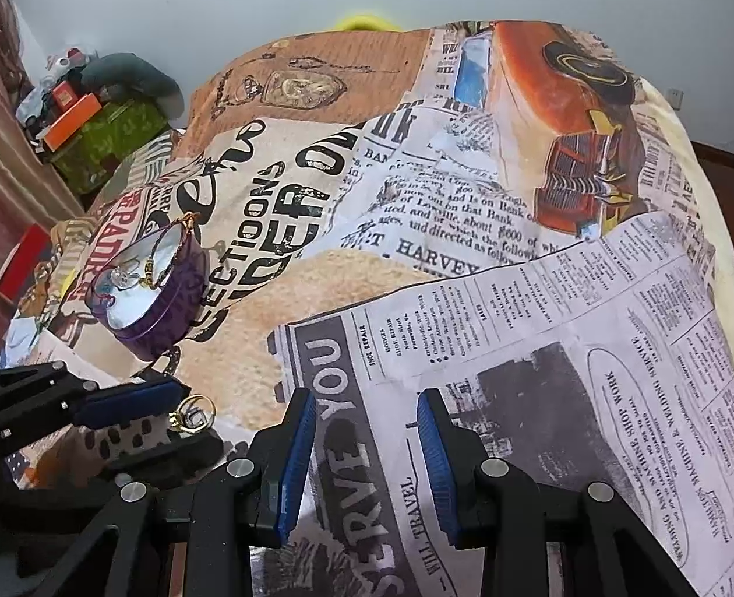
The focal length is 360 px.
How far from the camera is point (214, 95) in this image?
478 mm

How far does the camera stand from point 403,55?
51.3 centimetres

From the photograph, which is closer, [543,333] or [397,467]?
[397,467]

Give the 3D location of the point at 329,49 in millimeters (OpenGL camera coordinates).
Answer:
(-66, 452, -537)

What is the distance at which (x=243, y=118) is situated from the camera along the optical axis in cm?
40.1

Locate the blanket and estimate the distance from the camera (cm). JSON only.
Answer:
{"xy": [432, 276], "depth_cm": 19.2}

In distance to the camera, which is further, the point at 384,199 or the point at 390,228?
the point at 384,199

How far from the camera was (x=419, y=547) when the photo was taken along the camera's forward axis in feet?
0.35

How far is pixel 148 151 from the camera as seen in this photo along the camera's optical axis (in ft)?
2.90

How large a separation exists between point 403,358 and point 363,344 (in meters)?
0.02

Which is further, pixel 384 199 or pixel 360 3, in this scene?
pixel 360 3

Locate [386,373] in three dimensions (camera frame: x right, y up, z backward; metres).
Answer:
(0.009, -0.034, -0.162)

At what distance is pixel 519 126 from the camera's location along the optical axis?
0.36m

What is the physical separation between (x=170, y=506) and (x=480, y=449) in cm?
7.8

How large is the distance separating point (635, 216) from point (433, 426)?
0.24 meters

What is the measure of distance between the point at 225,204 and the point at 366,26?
1.15 m

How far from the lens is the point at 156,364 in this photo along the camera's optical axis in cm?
17.2

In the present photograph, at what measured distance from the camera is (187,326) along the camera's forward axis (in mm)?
218
